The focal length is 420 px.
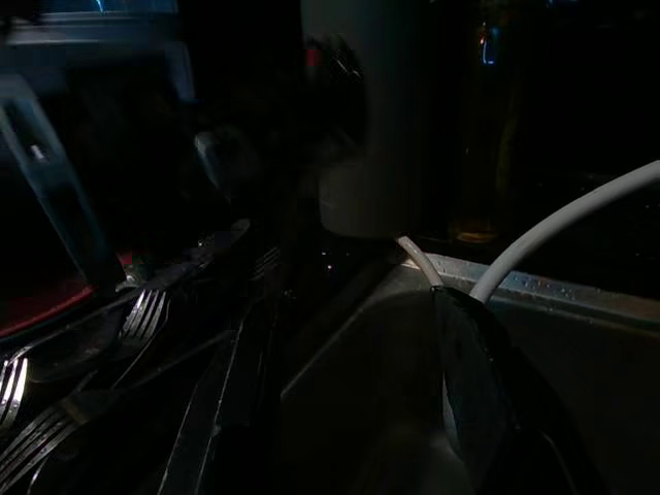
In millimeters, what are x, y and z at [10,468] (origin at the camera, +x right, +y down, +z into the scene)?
(-142, 102, 184)

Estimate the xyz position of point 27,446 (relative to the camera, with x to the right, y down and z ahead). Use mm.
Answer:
(-139, 95, 190)

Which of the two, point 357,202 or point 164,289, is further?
point 357,202

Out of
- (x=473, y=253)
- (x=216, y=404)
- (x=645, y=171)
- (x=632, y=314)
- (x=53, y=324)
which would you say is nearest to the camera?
(x=216, y=404)

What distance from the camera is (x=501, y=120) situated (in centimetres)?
35.2

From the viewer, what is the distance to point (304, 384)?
0.965ft

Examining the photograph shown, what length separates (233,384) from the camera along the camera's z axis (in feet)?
0.231

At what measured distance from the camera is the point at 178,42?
20.24 inches

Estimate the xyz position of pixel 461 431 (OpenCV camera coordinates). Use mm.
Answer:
(26, 39, 83)

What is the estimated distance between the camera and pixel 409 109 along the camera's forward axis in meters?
0.365

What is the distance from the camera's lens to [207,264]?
1.111 feet

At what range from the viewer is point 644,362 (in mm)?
321

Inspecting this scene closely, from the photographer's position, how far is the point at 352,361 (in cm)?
34.6

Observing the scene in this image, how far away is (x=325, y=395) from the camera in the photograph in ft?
1.046

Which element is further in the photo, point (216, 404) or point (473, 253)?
point (473, 253)

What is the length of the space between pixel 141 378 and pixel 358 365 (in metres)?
0.180

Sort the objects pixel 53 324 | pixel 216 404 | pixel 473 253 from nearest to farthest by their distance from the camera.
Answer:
pixel 216 404 < pixel 53 324 < pixel 473 253

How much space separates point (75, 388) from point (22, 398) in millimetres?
27

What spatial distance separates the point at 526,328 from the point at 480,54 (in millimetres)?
234

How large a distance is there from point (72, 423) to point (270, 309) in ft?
0.552

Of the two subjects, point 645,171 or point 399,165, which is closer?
point 645,171

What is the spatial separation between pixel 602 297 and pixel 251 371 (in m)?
0.355

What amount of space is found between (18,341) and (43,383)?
4.9 centimetres
